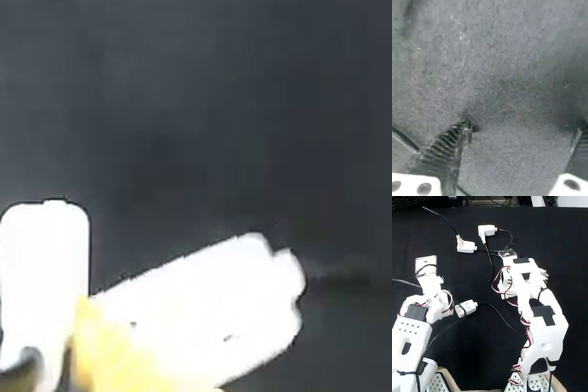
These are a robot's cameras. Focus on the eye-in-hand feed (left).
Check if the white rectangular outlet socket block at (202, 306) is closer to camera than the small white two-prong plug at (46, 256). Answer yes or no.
No
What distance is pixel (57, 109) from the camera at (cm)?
Roughly 19.7 centimetres
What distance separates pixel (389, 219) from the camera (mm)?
Roughly 226 millimetres
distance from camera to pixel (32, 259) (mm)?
Roughly 118 millimetres
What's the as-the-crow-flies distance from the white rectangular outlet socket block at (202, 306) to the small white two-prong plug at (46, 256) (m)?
Roughly 0.073 metres
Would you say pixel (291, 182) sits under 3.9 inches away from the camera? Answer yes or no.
No
